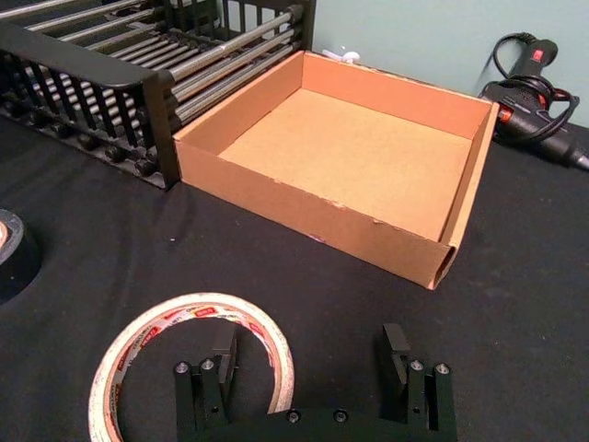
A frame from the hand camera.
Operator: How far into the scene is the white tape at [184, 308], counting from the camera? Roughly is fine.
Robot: Approximately 20cm.
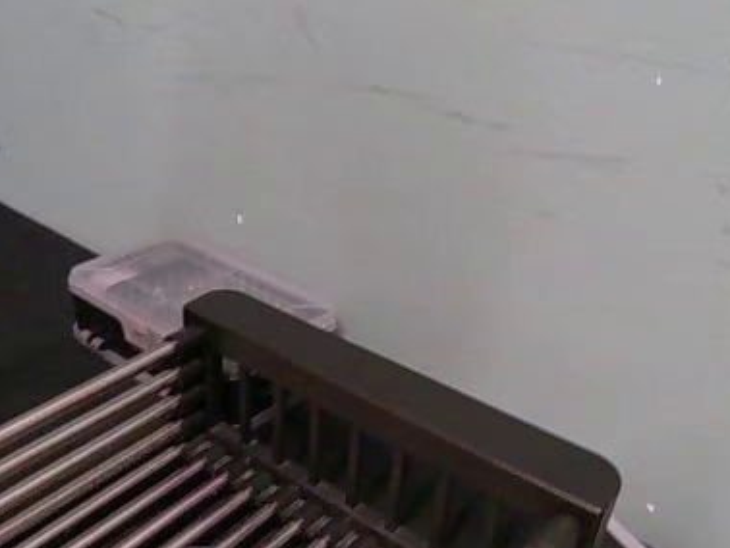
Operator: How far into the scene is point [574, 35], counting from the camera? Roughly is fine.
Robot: Approximately 33cm.
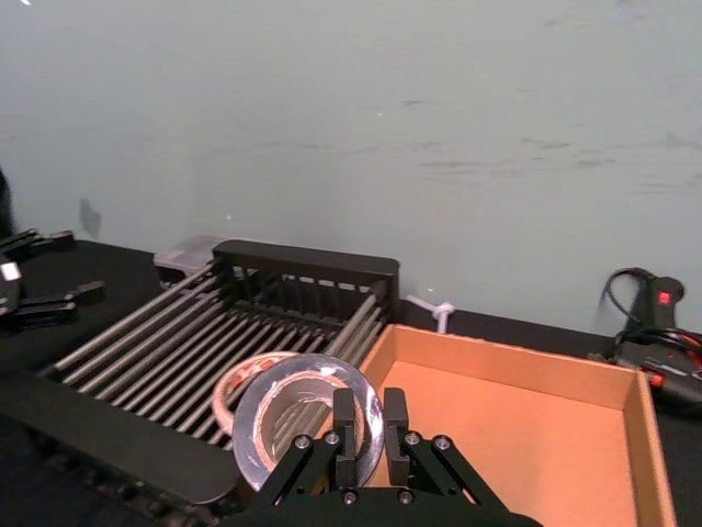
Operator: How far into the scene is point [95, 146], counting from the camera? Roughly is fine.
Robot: Approximately 67cm.
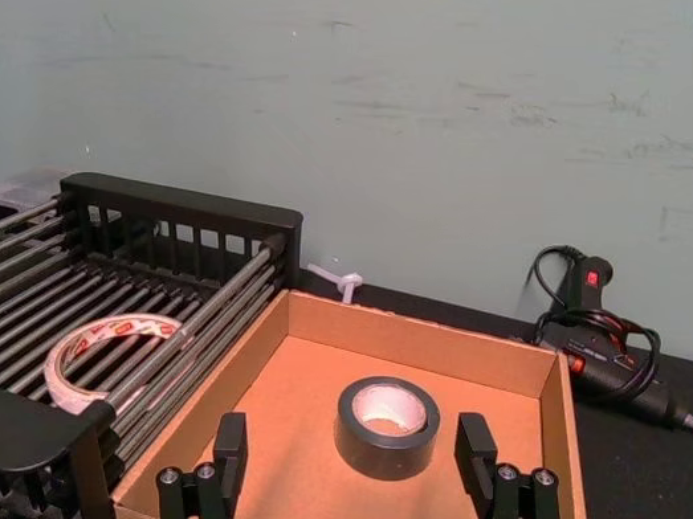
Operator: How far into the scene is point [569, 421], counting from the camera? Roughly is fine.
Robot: Approximately 29cm.
